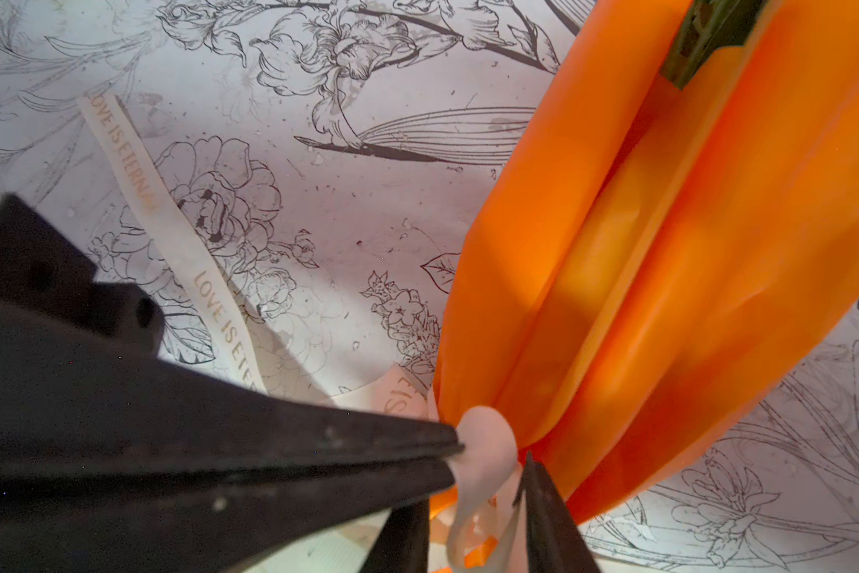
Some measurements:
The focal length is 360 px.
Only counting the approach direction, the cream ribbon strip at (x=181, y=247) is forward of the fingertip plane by 15.1 cm.
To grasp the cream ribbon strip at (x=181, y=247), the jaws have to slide left.
